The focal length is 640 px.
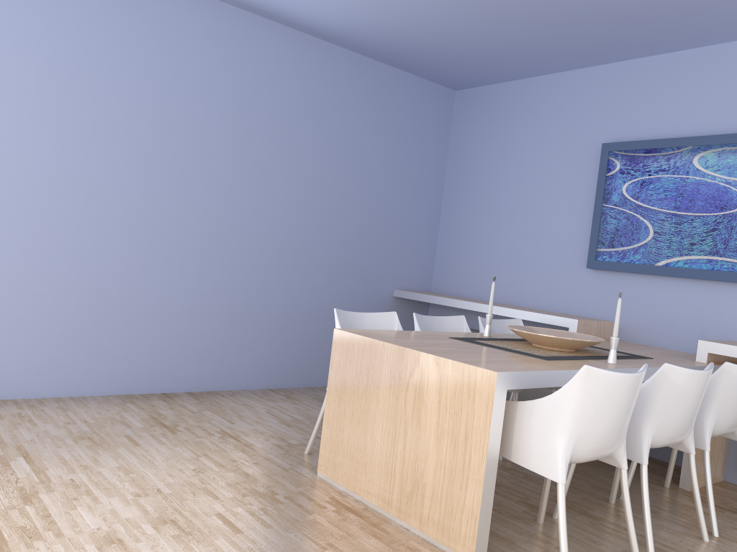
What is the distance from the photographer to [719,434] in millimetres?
3090

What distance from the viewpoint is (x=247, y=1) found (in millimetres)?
4292

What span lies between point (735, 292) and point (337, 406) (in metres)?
2.58

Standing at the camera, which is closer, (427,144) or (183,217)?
(183,217)

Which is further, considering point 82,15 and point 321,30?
point 321,30

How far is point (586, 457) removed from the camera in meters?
2.33

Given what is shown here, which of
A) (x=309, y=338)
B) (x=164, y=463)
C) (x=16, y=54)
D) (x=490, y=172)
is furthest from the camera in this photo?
(x=490, y=172)

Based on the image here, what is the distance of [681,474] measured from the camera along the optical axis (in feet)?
11.8

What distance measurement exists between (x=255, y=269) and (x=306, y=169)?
874mm

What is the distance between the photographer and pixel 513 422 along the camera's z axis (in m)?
2.41

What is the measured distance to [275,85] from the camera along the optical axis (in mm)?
4660

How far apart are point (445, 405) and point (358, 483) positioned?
660mm

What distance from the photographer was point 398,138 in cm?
545

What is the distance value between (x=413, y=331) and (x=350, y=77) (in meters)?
2.57

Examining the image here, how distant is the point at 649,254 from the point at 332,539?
116 inches

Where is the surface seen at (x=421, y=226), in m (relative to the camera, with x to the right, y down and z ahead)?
(0.47, -0.45, 5.71)

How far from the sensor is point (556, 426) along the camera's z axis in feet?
7.46

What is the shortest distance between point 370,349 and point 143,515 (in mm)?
1124

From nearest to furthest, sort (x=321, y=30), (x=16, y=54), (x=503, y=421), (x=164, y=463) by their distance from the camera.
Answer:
(x=503, y=421) → (x=164, y=463) → (x=16, y=54) → (x=321, y=30)

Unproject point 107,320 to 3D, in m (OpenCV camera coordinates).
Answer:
(-1.66, 0.28, 4.07)

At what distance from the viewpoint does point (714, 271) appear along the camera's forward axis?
3908 millimetres

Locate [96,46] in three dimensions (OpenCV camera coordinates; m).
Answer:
(-1.65, -1.40, 3.87)

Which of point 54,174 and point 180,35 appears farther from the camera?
point 180,35
